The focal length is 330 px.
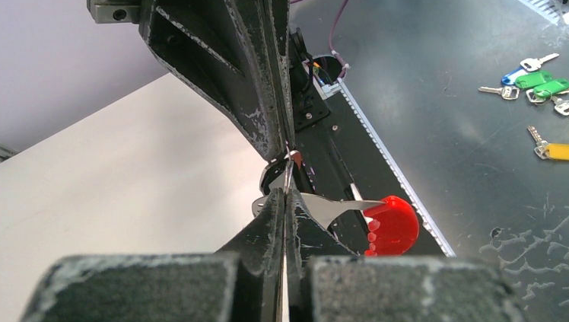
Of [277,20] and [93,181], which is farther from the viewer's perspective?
[93,181]

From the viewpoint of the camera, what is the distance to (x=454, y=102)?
50.4 centimetres

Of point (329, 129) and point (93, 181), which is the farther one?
point (93, 181)

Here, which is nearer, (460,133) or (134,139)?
(460,133)

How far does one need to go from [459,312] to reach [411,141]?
1.648ft

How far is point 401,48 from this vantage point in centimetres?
59.2

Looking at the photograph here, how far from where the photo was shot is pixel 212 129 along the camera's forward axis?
656mm

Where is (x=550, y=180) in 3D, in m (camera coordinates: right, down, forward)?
(0.339, 0.024, 0.408)

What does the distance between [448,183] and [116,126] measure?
0.702 m

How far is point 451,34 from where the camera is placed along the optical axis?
56.9cm

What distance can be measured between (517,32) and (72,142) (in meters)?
0.947

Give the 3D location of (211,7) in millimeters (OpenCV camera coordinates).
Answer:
(-30, -63, 133)

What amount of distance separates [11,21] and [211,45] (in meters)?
0.786

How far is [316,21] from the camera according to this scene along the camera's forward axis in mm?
701

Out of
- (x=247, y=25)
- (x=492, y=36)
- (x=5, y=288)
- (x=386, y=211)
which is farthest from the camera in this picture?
(x=5, y=288)

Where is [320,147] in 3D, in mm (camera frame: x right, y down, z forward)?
(60, -23, 547)

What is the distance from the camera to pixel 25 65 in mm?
741

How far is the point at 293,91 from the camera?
593 mm

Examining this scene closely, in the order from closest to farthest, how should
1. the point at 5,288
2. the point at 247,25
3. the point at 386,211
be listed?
1. the point at 247,25
2. the point at 386,211
3. the point at 5,288

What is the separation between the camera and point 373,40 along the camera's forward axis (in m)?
0.622

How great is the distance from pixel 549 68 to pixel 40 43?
0.970 metres

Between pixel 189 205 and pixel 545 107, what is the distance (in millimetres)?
576

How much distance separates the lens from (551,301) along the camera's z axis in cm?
35.3
